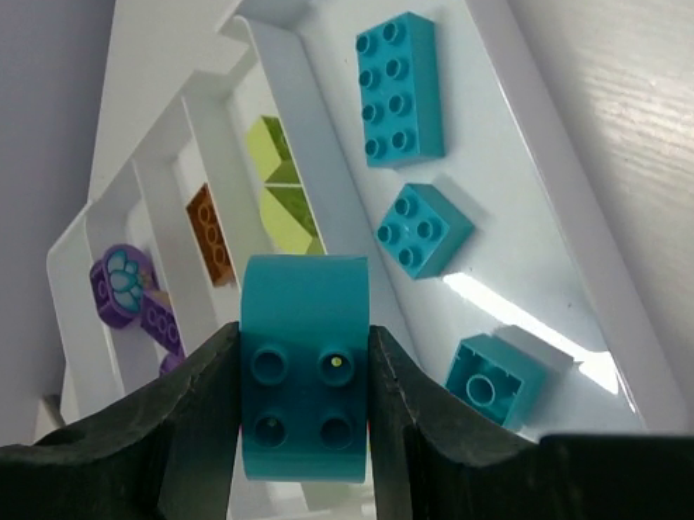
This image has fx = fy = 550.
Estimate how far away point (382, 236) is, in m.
0.256
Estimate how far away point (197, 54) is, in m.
0.393
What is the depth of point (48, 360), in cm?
67.9
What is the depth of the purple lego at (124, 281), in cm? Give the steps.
True span ≈ 5.7 cm
Edges: (97, 309), (148, 257)
Span in the image = √((148 - 97)² + (309 - 257)²) = 73 px
Distance = focal length × true span / span in the image = 550 × 5.7 / 73 = 42.9 cm
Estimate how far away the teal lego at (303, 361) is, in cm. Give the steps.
True span ≈ 5.6 cm
Edges: (301, 480), (306, 257)
Span in the image = √((306 - 301)² + (480 - 257)²) = 223 px
Distance = focal length × true span / span in the image = 550 × 5.6 / 223 = 13.8 cm
